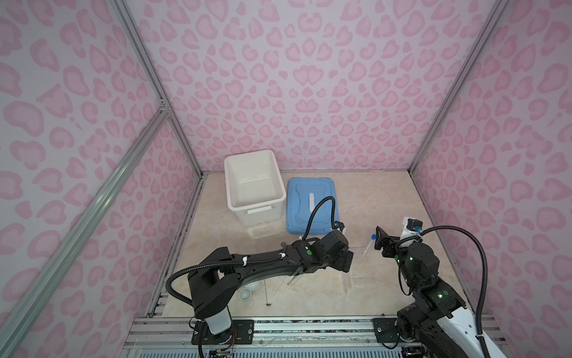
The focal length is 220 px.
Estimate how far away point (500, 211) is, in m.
0.753
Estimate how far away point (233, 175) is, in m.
1.131
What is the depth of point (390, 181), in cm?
120.0
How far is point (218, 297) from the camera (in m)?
0.426
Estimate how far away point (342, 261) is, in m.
0.707
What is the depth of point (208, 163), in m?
1.222
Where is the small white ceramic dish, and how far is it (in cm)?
(245, 294), 82.2 cm
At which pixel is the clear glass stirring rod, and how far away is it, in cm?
(283, 280), 86.3 cm
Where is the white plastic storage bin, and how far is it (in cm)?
(255, 189), 115.4 cm
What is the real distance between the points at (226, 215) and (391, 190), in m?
0.835
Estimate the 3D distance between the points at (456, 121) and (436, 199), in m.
0.359
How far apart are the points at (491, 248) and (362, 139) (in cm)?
67.0
